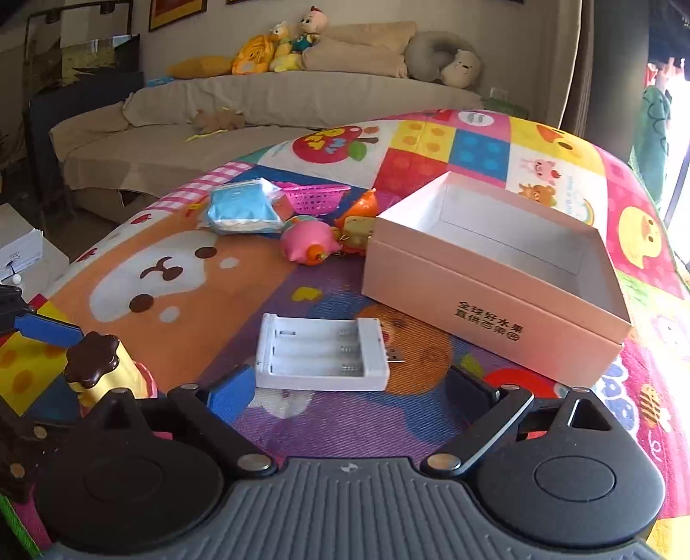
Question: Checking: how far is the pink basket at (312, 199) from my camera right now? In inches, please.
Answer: around 13.6 inches

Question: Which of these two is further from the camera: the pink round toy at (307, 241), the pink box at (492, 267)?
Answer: the pink round toy

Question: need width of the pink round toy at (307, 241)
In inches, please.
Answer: around 1.8 inches

